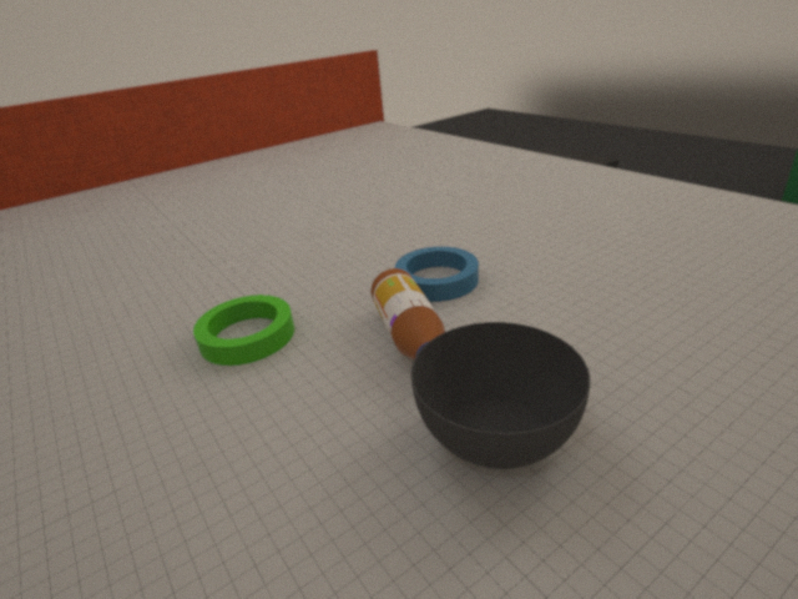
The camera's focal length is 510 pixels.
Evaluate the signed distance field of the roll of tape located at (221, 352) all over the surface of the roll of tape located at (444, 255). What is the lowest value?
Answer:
0.135 meters
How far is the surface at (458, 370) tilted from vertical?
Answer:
27 degrees
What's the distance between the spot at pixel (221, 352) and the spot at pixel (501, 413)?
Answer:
0.286 meters
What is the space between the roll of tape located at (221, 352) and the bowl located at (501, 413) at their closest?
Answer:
0.187 meters
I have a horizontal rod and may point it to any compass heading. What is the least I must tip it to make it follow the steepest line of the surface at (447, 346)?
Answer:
84 degrees
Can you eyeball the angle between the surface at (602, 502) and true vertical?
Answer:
90 degrees
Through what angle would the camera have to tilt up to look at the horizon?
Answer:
30 degrees
